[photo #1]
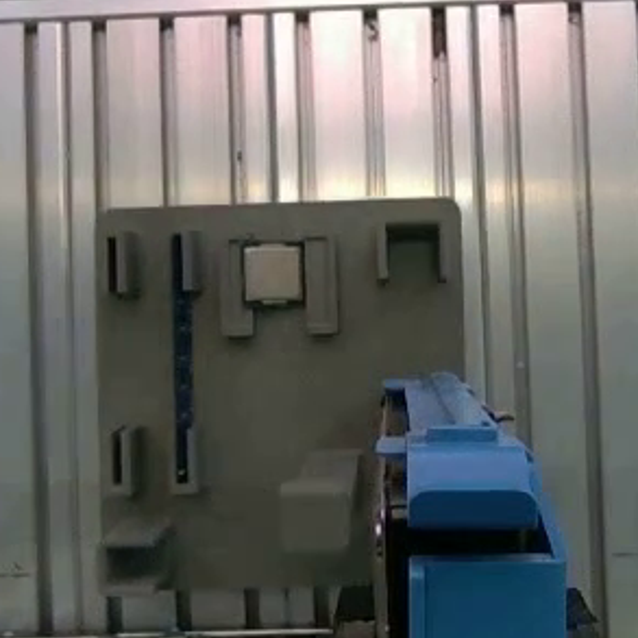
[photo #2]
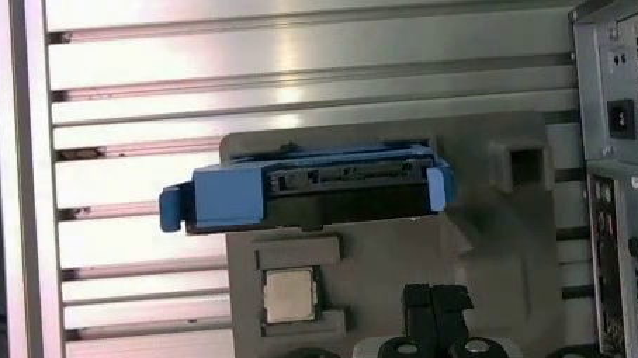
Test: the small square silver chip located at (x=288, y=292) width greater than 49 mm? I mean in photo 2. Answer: no
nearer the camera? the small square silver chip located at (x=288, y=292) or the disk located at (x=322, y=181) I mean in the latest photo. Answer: The disk is closer to the camera.
